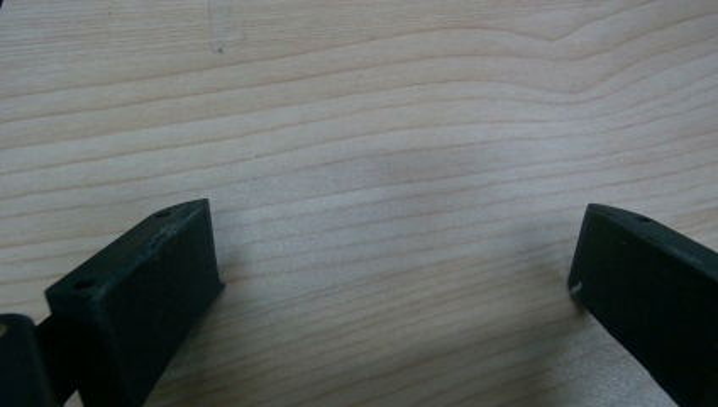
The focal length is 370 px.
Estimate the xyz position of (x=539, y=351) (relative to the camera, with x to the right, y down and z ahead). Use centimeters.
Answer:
(4.4, 3.6, 8.9)

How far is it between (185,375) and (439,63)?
0.12 meters

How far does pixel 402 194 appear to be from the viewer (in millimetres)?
106

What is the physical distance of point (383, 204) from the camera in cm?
10.5

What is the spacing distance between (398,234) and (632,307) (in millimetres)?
53

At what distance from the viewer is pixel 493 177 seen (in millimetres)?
109

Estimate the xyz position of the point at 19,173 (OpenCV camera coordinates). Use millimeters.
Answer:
(-101, -9, 109)

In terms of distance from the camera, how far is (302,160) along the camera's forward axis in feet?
0.36

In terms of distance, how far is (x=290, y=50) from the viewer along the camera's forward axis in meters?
0.13

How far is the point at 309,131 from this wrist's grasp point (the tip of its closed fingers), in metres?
0.04

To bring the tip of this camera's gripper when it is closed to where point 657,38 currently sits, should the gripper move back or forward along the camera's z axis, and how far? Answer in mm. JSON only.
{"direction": "forward", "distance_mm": 20}

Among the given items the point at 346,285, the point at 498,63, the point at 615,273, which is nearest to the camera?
the point at 615,273

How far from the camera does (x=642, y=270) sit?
0.07 metres

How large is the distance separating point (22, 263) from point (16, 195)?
22mm

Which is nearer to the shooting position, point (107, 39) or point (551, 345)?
point (551, 345)

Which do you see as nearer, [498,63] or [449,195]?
[449,195]

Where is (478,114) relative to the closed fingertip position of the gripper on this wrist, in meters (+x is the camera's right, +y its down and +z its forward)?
(0.029, -0.036, 0.005)

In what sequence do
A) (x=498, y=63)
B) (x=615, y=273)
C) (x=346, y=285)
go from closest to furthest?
(x=615, y=273)
(x=346, y=285)
(x=498, y=63)

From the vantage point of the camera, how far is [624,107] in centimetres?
12.0

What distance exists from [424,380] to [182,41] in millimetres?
135

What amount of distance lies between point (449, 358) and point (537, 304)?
27 millimetres

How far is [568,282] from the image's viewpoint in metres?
0.10

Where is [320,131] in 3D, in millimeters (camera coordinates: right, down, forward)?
(-12, -23, 115)

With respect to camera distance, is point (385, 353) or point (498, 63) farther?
point (498, 63)

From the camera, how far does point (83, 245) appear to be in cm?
9.9

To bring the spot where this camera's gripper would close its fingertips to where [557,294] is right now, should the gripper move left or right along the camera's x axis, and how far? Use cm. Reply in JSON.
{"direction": "right", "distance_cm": 4.2}

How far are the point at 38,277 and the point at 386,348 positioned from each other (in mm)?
93
